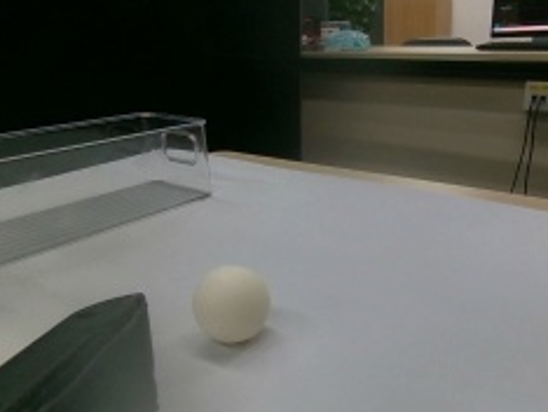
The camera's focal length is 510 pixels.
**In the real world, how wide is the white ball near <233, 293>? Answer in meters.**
Looks like 0.037 meters.

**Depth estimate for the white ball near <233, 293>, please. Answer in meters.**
0.249 meters, roughly.

